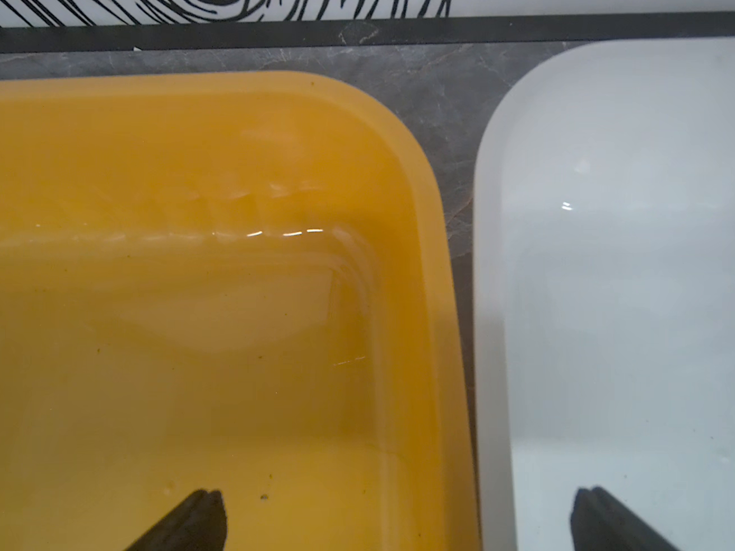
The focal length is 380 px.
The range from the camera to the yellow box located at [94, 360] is 17.3 centimetres.
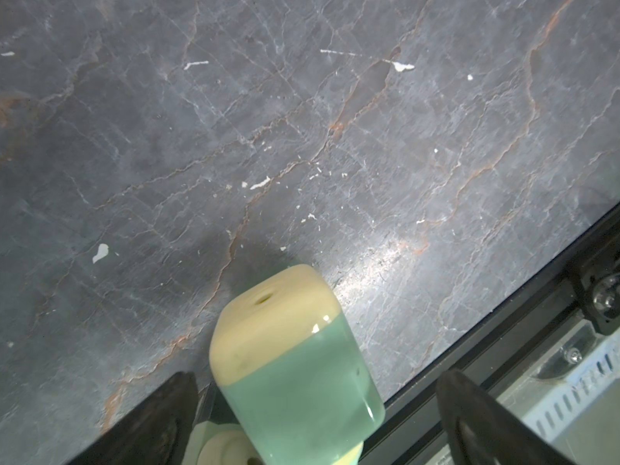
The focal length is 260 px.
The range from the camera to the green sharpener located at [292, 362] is 9.5 centimetres.
